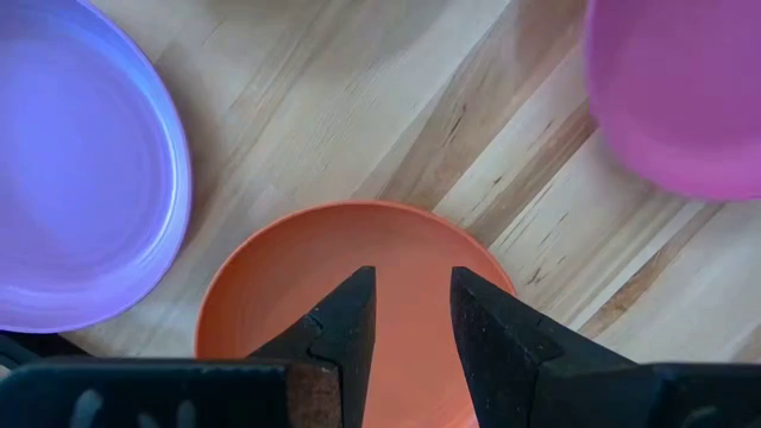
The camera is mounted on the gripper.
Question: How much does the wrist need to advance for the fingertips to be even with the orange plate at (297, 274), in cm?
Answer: About 11.7 cm, forward only.

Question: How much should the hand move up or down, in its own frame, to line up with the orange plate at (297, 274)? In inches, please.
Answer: It's 2.4 in down.

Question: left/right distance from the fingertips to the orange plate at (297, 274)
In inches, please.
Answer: Approximately 2.5 in to the left.

